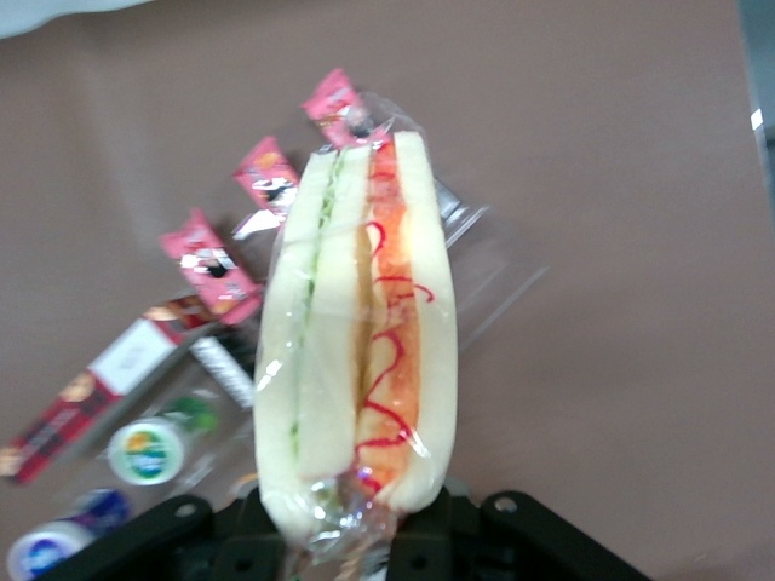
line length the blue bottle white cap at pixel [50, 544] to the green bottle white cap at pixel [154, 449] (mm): 128
